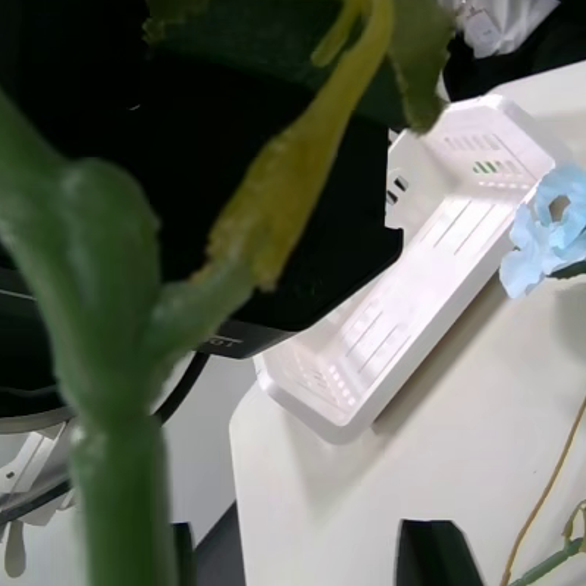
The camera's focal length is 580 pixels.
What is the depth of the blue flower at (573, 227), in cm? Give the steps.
True size ≈ 5.8 cm
Edge pixels: (556, 169), (584, 261)
Apparent size = √((584 − 556)² + (261 − 169)²) = 96 px
Depth = focal length × true size / apparent size = 580 × 5.8 / 96 = 35.0 cm
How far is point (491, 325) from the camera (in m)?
0.53
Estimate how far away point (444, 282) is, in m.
0.64
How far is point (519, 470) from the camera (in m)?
0.39
